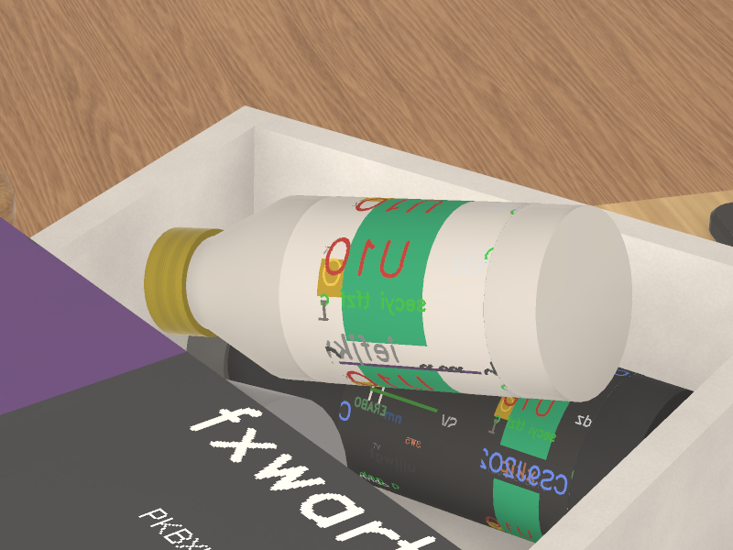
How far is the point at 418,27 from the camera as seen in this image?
331.9 cm

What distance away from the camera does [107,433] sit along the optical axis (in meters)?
0.423

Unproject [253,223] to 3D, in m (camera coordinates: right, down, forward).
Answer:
(-0.030, -0.014, 0.764)

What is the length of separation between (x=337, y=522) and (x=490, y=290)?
314mm

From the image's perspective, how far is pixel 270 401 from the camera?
64.9 cm

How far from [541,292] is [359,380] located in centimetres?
6.8

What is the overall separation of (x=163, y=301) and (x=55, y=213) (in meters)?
2.108

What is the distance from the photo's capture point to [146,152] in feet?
9.856

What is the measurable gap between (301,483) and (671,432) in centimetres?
30.8

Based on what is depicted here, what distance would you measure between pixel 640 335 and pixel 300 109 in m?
2.310

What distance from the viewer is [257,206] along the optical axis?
0.870 meters

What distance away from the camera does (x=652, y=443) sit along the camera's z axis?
703mm

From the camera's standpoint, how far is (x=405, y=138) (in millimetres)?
3051

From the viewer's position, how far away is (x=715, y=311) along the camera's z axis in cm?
79.6

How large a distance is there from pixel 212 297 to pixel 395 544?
0.375m

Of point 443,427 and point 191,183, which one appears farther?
point 191,183

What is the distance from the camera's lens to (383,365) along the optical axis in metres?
0.740

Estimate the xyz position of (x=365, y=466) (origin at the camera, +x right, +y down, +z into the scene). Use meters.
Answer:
(0.000, 0.053, 0.794)

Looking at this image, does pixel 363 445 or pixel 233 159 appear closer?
pixel 363 445

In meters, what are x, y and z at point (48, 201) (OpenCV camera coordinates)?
(-0.322, -0.075, 2.898)
